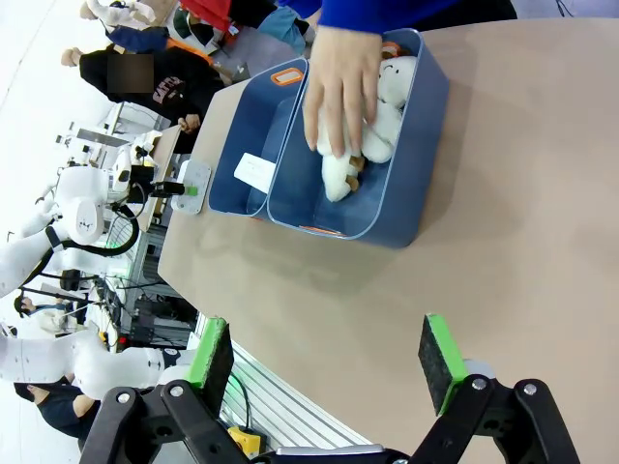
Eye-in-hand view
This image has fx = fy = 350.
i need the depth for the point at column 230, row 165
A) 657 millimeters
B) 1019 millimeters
A
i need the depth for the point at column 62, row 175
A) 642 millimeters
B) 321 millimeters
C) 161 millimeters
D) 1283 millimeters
A
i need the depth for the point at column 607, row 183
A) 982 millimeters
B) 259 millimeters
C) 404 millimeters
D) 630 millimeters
B
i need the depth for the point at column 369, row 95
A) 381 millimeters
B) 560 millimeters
A
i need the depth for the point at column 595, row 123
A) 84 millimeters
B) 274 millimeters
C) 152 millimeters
B
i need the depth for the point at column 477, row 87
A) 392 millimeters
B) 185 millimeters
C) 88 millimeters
A
